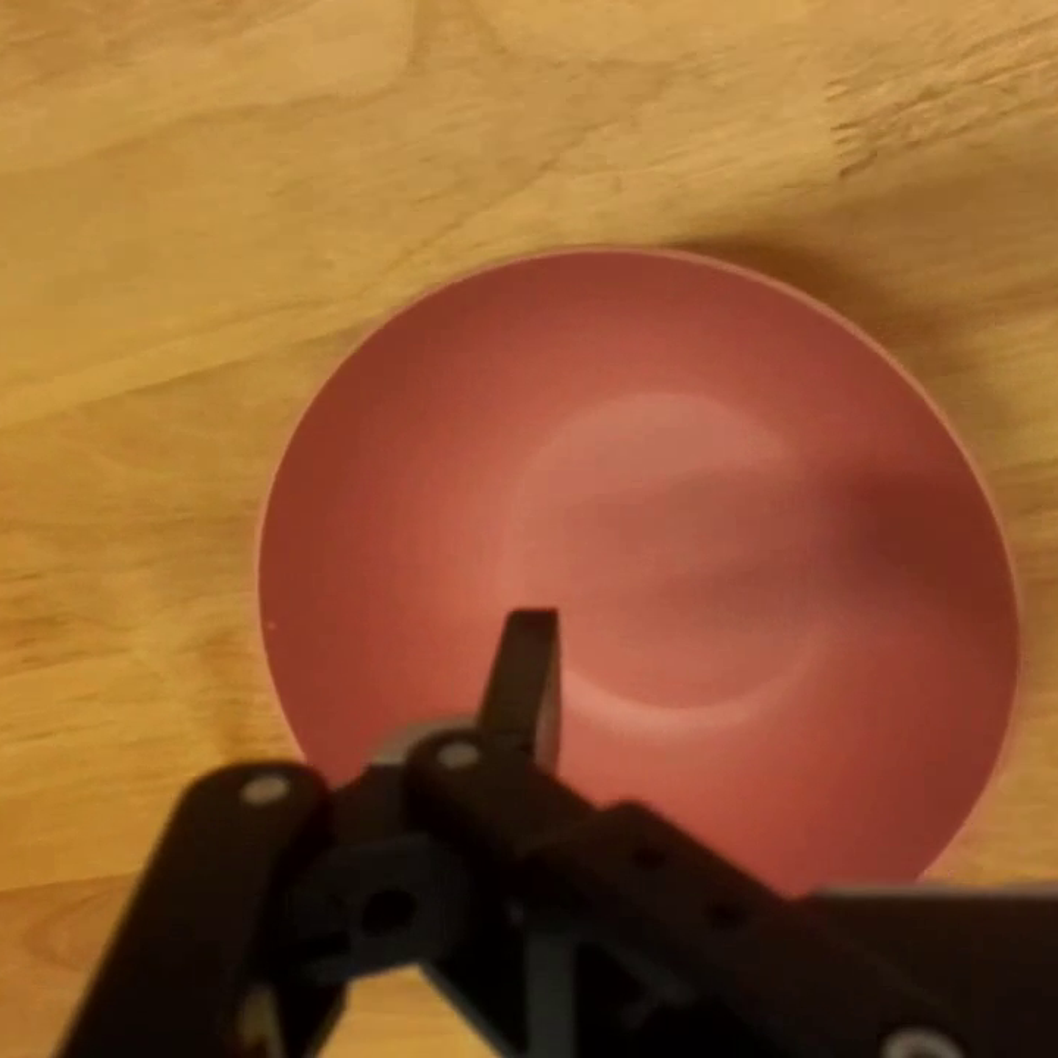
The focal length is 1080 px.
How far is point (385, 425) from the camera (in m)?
0.273
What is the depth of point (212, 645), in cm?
33.8
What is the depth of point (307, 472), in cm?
26.3
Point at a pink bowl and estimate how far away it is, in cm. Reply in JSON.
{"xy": [613, 443], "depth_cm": 29.4}
